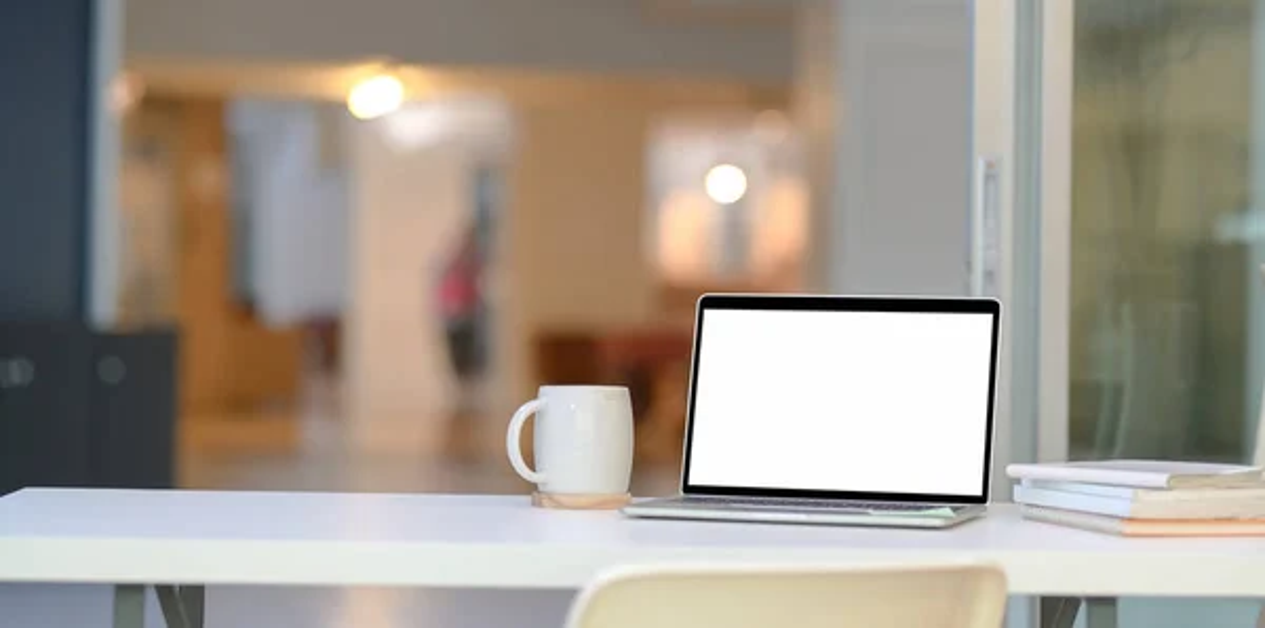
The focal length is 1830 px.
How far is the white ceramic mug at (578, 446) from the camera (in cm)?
223.6
